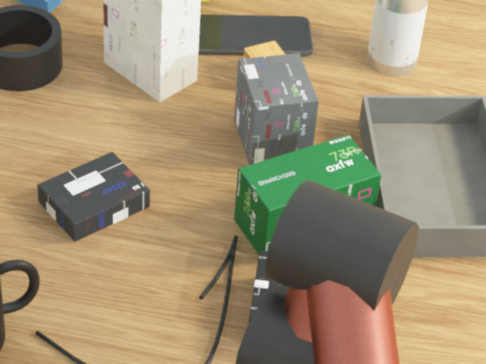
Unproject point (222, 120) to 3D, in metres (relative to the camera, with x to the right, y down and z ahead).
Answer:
(-0.022, -0.067, 1.537)

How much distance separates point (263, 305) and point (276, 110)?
397 millimetres

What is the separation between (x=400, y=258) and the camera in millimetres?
1041

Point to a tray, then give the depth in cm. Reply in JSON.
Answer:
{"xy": [431, 167], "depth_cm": 149.7}

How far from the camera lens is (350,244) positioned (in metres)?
1.021

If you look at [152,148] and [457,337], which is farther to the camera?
[152,148]

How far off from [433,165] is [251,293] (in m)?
0.274

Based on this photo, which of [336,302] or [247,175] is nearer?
[336,302]

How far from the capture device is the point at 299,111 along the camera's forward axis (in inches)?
56.75

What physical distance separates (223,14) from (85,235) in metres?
0.405

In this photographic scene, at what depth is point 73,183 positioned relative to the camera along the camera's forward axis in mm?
1414

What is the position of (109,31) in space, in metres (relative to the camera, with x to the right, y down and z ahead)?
(-0.148, -0.168, 1.558)

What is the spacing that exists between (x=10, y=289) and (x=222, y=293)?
8.02 inches

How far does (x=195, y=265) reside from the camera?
1.378 m

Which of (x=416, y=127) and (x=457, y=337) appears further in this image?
(x=416, y=127)

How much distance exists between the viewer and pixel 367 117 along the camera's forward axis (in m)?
1.493

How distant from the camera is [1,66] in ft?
5.021

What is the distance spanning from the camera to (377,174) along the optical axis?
1381 mm
